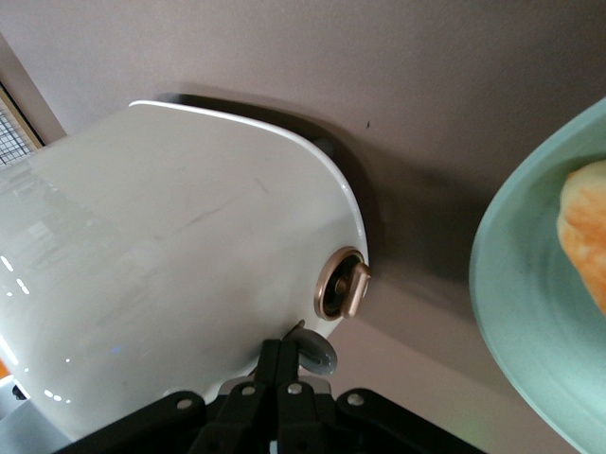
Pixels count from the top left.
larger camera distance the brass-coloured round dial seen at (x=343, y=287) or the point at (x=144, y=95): the point at (x=144, y=95)
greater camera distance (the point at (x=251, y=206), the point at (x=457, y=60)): the point at (x=251, y=206)
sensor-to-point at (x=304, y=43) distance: 17 centimeters
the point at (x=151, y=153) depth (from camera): 19 centimeters
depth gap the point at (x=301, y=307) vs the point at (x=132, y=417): 7 centimeters
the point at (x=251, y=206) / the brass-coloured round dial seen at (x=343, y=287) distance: 7 centimeters
